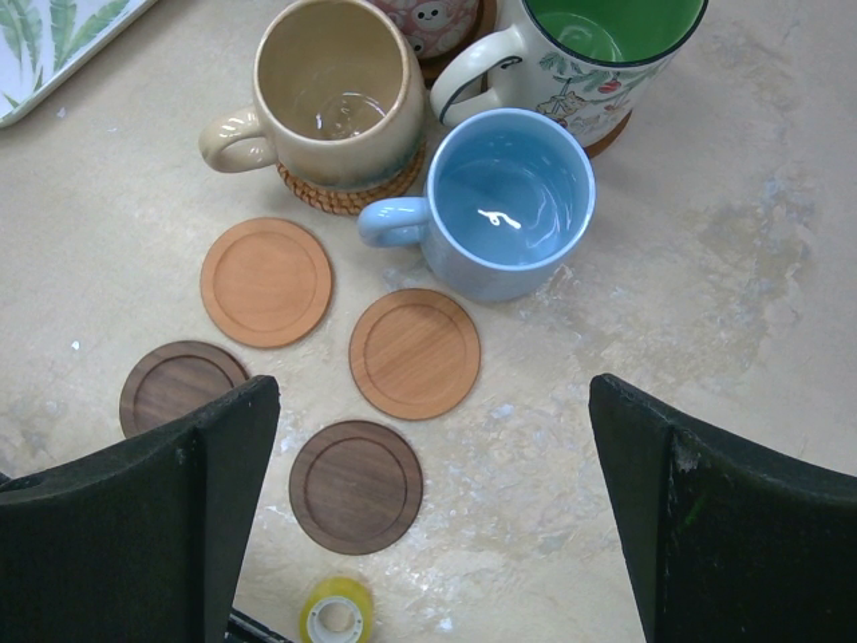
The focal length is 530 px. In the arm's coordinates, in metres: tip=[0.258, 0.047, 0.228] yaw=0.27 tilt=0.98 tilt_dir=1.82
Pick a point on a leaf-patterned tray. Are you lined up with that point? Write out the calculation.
Leaf-patterned tray: at (51, 36)
Where the gripper would land if lowered straight down: (426, 379)
Offset right in the picture ~ -0.263 m
Offset up in the picture ~ 0.240 m
Picture right, in the arm's axes = (cos(yaw), sin(yaw)) = (cos(0.27), sin(0.27)) = (0.964, 0.267)
Picture up, in the arm's axes = (-sin(yaw), cos(yaw)) = (-0.267, 0.964)
Move = offset right * picture right + offset up * picture up = -0.263 * (0.964, 0.267) + 0.240 * (-0.267, 0.964) = (-0.318, 0.161) m
Goal = tip + move = (0.258, 0.047) + (-0.318, 0.161) = (-0.060, 0.208) m
Length of the move = sqrt((-0.318)**2 + 0.161**2) = 0.356 m
Lined up (within 0.02 m)? 0.356 >= 0.02, so no
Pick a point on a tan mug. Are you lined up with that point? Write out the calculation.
Tan mug: at (338, 107)
Where the gripper would land if lowered straight down: (426, 379)
Offset right in the picture ~ -0.059 m
Offset up in the picture ~ 0.182 m
Picture right, in the arm's axes = (cos(yaw), sin(yaw)) = (cos(0.27), sin(0.27)) = (0.964, 0.267)
Picture up, in the arm's axes = (-sin(yaw), cos(yaw)) = (-0.267, 0.964)
Move = offset right * picture right + offset up * picture up = -0.059 * (0.964, 0.267) + 0.182 * (-0.267, 0.964) = (-0.105, 0.160) m
Goal = tip + move = (0.258, 0.047) + (-0.105, 0.160) = (0.153, 0.207) m
Length of the move = sqrt((-0.105)**2 + 0.160**2) = 0.191 m
Lined up (within 0.02 m)? 0.191 >= 0.02, so no
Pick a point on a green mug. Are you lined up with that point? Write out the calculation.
Green mug: at (572, 60)
Where the gripper would land if lowered straight down: (426, 379)
Offset right in the picture ~ 0.073 m
Offset up in the picture ~ 0.159 m
Picture right, in the arm's axes = (cos(yaw), sin(yaw)) = (cos(0.27), sin(0.27)) = (0.964, 0.267)
Picture up, in the arm's axes = (-sin(yaw), cos(yaw)) = (-0.267, 0.964)
Move = offset right * picture right + offset up * picture up = 0.073 * (0.964, 0.267) + 0.159 * (-0.267, 0.964) = (0.028, 0.173) m
Goal = tip + move = (0.258, 0.047) + (0.028, 0.173) = (0.286, 0.220) m
Length of the move = sqrt(0.028**2 + 0.173**2) = 0.175 m
Lined up (within 0.02 m)? 0.175 >= 0.02, so no
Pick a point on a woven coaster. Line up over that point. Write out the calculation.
Woven coaster: at (346, 204)
Where the gripper would land if lowered straight down: (426, 379)
Offset right in the picture ~ -0.055 m
Offset up in the picture ~ 0.121 m
Picture right, in the arm's axes = (cos(yaw), sin(yaw)) = (cos(0.27), sin(0.27)) = (0.964, 0.267)
Picture up, in the arm's axes = (-sin(yaw), cos(yaw)) = (-0.267, 0.964)
Move = offset right * picture right + offset up * picture up = -0.055 * (0.964, 0.267) + 0.121 * (-0.267, 0.964) = (-0.085, 0.102) m
Goal = tip + move = (0.258, 0.047) + (-0.085, 0.102) = (0.173, 0.149) m
Length of the move = sqrt((-0.085)**2 + 0.102**2) = 0.133 m
Lined up before moving (within 0.02 m)? 0.133 >= 0.02, so no
